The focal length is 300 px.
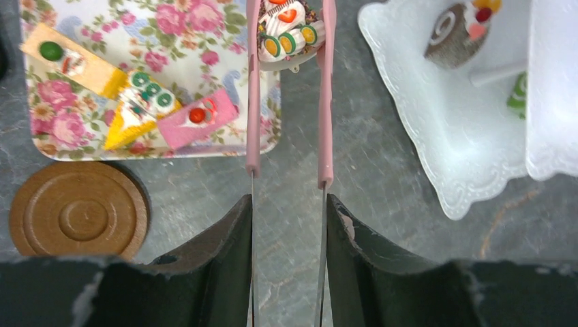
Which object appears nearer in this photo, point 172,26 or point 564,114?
point 564,114

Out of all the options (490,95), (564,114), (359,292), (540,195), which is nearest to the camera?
(359,292)

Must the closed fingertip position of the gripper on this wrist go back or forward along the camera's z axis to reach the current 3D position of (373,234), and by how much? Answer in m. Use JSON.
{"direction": "back", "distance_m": 0.054}

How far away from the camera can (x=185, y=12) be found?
27.4cm

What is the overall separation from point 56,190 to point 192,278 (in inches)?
11.01

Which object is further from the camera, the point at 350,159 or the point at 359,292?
the point at 350,159

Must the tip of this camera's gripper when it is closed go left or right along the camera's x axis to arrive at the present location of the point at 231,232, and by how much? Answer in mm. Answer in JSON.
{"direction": "left", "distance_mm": 18}

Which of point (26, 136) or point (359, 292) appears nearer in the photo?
point (359, 292)

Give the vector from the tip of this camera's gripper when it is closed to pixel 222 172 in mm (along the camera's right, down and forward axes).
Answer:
(-69, -10, 144)

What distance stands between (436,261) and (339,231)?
30.7 cm

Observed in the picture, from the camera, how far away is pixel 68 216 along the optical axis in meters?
0.262

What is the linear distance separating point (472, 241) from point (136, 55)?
41.8 cm

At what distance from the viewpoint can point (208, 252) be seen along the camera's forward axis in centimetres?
8.0

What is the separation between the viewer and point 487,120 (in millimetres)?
344

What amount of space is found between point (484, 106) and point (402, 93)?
0.112 metres

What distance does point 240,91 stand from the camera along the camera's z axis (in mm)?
289

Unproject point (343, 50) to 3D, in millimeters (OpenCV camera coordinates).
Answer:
(52, -121, 310)

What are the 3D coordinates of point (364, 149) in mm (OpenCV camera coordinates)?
(78, -16, 321)

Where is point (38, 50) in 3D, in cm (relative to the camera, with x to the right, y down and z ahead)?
(-19.3, -8.6, 22.1)

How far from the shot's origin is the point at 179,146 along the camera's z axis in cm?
25.0

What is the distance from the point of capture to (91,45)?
26.1 centimetres

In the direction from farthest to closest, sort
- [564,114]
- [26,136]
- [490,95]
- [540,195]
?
[540,195] > [490,95] > [26,136] > [564,114]

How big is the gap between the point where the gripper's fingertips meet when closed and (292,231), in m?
0.169

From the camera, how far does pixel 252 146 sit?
157 millimetres

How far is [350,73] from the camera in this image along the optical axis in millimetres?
313

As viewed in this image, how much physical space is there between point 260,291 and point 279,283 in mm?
20

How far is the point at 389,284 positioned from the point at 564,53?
0.842ft
